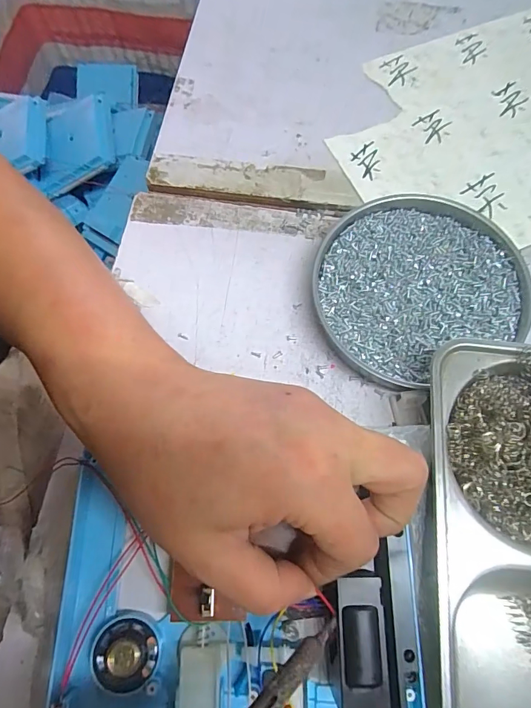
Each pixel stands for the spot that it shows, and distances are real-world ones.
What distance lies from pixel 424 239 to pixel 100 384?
240mm

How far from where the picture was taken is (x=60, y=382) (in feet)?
0.54

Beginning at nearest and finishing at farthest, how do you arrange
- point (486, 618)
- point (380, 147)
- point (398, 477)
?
point (398, 477) → point (486, 618) → point (380, 147)

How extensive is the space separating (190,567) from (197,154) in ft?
0.97

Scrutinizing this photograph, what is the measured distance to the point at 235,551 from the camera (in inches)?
6.02

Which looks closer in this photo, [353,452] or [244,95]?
[353,452]

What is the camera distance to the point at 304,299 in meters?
0.29

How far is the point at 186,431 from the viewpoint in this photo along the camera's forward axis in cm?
15.0

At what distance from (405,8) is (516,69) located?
11.8 cm

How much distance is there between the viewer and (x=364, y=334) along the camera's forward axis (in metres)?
0.28

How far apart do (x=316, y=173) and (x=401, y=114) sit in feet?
0.31

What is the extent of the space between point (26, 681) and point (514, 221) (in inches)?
16.23

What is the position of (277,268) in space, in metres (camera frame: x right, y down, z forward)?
(0.008, -0.061, 0.305)

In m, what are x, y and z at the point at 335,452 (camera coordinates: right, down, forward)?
(0.025, 0.036, 0.151)

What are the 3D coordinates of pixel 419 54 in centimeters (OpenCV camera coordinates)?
(13.4, -26.0, 37.0)

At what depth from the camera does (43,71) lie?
1.12 metres

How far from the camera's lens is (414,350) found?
26.7cm

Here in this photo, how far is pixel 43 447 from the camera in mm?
311

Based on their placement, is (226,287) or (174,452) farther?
(226,287)

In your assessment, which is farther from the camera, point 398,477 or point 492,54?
point 492,54

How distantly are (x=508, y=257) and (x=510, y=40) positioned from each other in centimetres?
24.2

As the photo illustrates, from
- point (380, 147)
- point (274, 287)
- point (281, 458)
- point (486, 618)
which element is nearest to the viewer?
point (281, 458)

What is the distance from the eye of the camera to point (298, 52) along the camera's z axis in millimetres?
373
